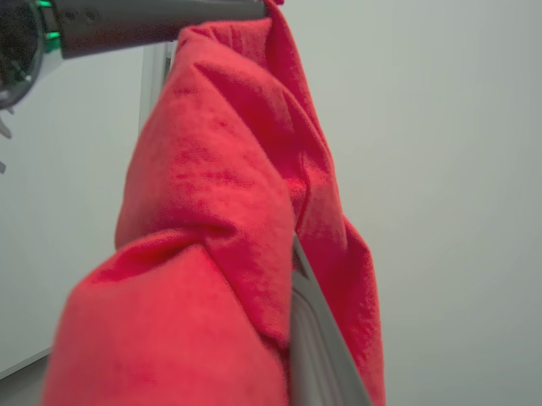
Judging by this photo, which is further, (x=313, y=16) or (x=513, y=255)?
(x=313, y=16)

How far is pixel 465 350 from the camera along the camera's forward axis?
55.3cm

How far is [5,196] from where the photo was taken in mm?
503

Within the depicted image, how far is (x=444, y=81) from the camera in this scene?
551 mm

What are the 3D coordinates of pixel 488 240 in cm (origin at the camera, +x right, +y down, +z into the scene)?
(38.2, 6.6, 53.4)

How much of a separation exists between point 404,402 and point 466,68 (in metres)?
0.653

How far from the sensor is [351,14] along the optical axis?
1.993 ft

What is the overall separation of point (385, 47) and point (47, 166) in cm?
66.2

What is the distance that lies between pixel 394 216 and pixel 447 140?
0.528ft

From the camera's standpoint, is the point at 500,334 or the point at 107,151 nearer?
the point at 500,334

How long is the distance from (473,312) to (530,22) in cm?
48.9

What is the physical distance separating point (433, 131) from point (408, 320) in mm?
365

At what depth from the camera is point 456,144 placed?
54.9cm

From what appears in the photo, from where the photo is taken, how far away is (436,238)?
22.51 inches

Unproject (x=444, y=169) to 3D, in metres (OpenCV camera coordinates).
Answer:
(0.311, -0.059, 0.560)

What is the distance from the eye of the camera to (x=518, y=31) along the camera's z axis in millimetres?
500

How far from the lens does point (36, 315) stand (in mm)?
577

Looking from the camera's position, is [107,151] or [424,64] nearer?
[424,64]

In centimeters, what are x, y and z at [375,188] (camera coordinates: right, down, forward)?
(20.8, -2.8, 61.7)

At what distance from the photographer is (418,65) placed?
0.567 meters

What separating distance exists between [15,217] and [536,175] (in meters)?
0.891
